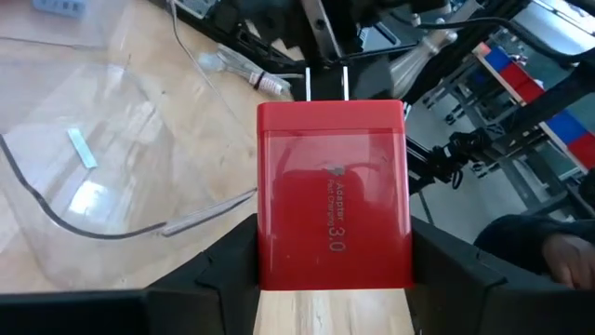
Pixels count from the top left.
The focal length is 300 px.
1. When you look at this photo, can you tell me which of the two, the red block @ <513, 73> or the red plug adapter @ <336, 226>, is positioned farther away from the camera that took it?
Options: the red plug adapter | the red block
the red block
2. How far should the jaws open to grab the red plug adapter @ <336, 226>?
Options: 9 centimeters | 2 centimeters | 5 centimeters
5 centimeters
